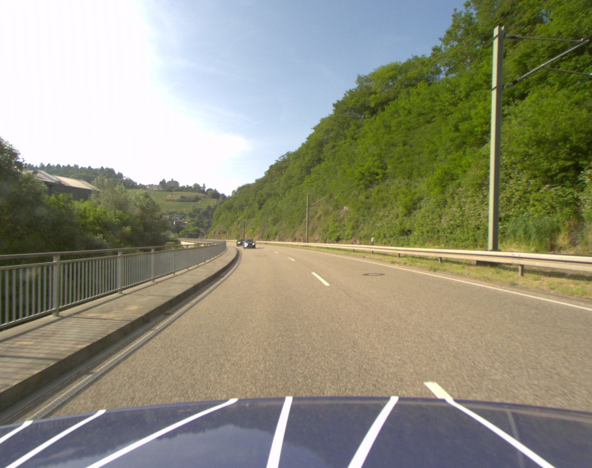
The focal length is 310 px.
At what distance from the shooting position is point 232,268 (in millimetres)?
18411

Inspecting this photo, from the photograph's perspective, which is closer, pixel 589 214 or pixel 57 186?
pixel 589 214

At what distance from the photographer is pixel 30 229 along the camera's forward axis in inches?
1041

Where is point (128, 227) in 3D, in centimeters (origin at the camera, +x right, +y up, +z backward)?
(-3100, 120, -5725)

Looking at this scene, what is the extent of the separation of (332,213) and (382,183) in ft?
56.0

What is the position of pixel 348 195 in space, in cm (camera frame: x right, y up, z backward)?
(875, 649, -5280)

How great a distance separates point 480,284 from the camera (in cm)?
903

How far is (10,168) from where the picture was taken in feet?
81.0

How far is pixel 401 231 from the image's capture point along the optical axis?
33.2 m

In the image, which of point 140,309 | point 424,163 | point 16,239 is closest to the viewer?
point 140,309

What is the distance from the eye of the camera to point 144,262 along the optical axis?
9683 millimetres

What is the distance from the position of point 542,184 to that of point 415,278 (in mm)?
12998

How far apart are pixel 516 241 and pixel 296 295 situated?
16.6m

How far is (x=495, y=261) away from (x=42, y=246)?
99.9 feet

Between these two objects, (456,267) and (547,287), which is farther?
(456,267)

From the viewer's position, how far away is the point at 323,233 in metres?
58.5

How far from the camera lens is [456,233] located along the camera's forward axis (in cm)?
2421

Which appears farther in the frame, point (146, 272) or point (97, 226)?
point (97, 226)

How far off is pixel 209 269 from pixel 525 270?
515 inches

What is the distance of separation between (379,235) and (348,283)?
28.2 metres

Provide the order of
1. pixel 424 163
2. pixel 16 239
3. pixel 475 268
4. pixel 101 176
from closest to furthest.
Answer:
1. pixel 475 268
2. pixel 16 239
3. pixel 424 163
4. pixel 101 176

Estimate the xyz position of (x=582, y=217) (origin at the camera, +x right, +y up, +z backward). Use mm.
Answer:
(14634, 807, -16274)

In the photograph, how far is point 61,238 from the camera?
26558 millimetres
